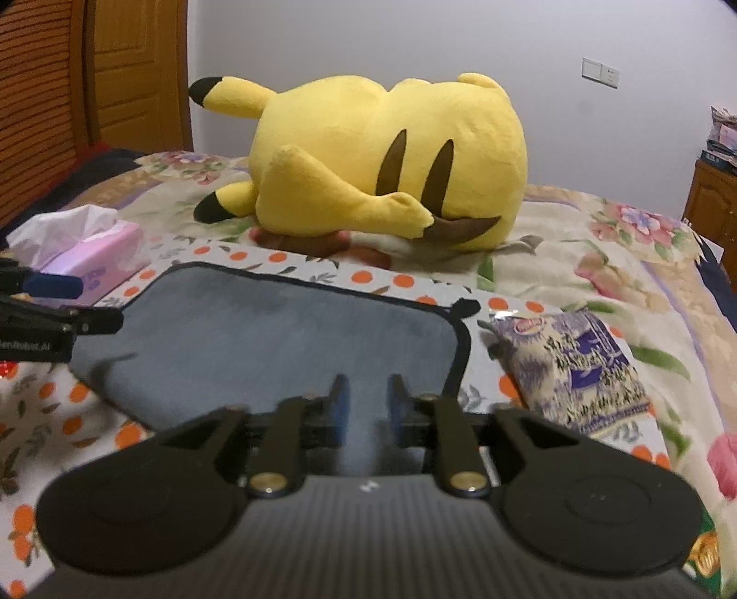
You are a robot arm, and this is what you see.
1. Camera-to-purple snack bag @ 575,363 range, in mm?
Approximately 208mm.
2. Camera-to-spot at pixel 99,338 range, in mm?
Approximately 212mm.
3. Camera-to-spot at pixel 628,172 range, in mm?
Approximately 1101mm.
4. Camera-to-spot at pixel 412,26 range, in mm?
Approximately 1057mm.
5. Camera-to-spot at pixel 448,362 range, in mm?
Approximately 234mm.
6. Camera-to-spot at pixel 621,243 range, in mm?
Approximately 508mm.
